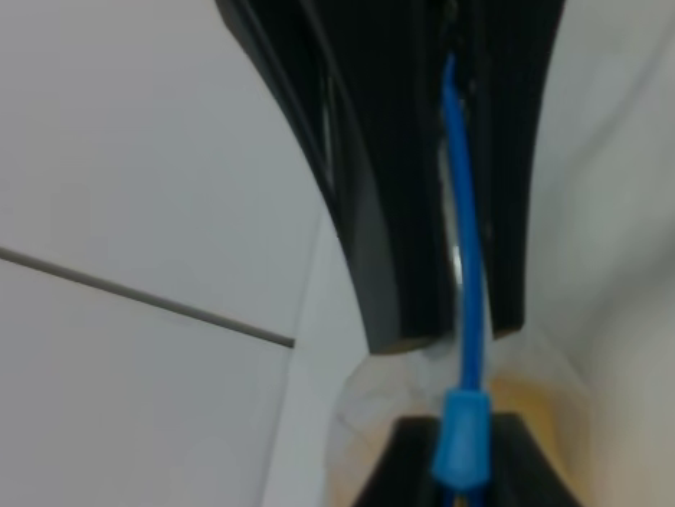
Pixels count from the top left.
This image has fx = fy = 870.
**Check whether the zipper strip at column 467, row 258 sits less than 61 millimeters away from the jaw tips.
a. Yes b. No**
a

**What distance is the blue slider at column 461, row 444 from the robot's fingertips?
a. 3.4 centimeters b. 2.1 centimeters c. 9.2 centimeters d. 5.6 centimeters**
b

